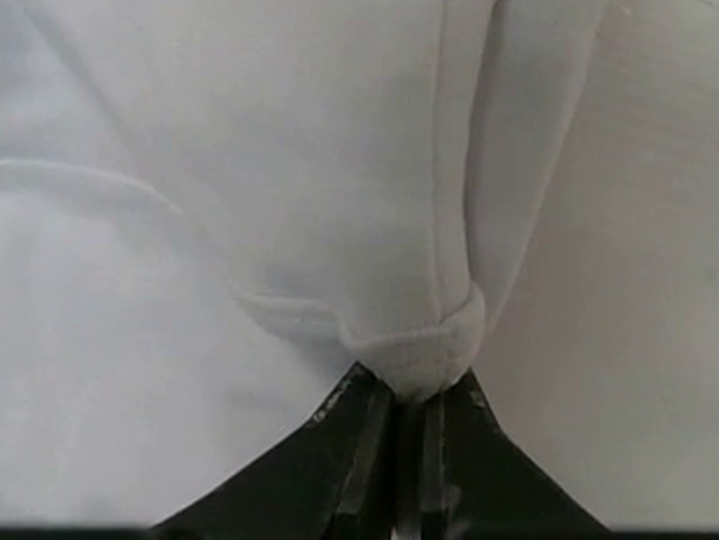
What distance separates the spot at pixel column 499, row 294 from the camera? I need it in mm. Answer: The camera is 196 mm from the spot at pixel column 499, row 294.
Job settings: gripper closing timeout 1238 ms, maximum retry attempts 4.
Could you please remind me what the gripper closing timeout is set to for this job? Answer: The gripper closing timeout is set to 1238 ms.
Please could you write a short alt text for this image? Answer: Close-up of a black gripper holding a fold of pale fabric by its edge.
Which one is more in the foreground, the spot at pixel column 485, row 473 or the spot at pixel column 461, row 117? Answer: Pretty sure it's the spot at pixel column 485, row 473.
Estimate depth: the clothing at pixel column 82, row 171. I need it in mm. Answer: Approximately 217 mm.
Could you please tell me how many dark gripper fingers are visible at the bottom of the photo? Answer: Two fingers.
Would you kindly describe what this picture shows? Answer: A dark two-fingered gripper is pinching the hemmed edge of a white or light grey piece of fabric that is spread over a pale surface.
